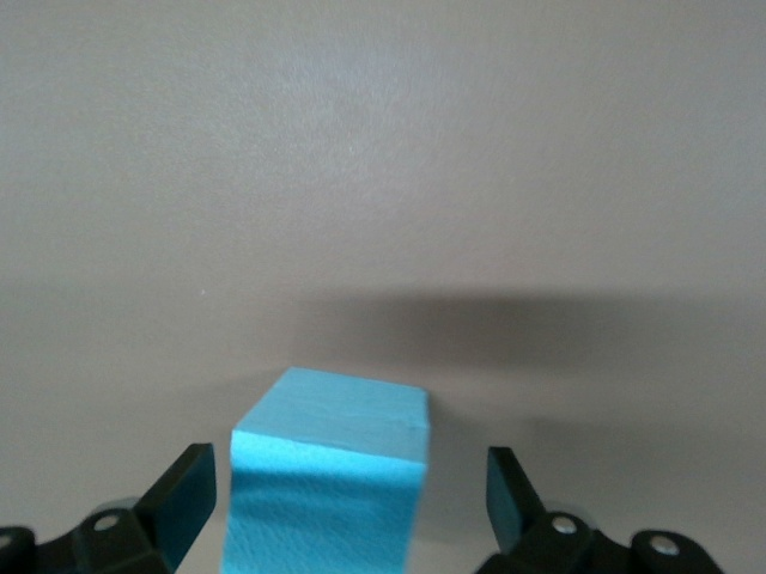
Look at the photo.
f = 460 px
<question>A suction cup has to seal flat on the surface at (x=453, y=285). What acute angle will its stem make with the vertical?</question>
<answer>0 degrees</answer>
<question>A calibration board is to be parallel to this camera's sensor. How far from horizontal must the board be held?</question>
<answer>10 degrees</answer>
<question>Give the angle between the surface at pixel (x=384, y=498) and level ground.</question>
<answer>2 degrees</answer>
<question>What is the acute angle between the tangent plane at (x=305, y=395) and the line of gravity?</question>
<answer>1 degree</answer>
